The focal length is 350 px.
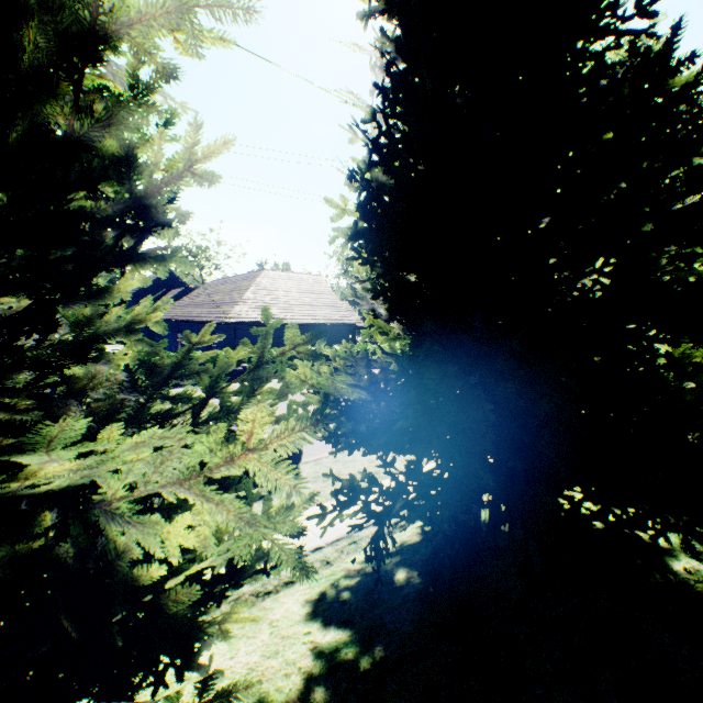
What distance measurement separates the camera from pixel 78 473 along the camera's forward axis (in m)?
1.28

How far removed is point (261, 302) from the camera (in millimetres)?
25859

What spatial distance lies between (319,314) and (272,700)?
25.5 meters

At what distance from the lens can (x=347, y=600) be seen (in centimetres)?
438

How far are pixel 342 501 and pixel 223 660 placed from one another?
6.67ft

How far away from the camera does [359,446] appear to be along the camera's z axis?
4.49 meters

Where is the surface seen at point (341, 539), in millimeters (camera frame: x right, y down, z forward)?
(-177, 3199, 5969)

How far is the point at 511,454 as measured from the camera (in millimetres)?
3578

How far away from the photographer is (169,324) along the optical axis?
36.1 m

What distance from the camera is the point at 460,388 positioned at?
364cm

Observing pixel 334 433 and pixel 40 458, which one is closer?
pixel 40 458

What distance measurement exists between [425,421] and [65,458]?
326cm

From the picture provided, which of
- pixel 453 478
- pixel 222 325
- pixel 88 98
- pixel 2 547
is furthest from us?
pixel 222 325

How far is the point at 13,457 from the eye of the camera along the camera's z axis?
0.87 metres

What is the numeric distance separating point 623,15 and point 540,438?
15.0 ft

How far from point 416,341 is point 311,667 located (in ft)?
13.3

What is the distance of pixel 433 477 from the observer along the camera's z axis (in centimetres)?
490

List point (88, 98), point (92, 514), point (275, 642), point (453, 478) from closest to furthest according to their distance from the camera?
1. point (92, 514)
2. point (88, 98)
3. point (275, 642)
4. point (453, 478)

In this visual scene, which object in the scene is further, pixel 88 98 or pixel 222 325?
pixel 222 325

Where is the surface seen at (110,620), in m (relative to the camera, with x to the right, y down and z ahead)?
(-1.01, 1.13, 1.48)

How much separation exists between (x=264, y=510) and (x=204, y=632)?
995 mm

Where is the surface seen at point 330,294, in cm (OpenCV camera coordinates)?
(-189, -500, 3105)
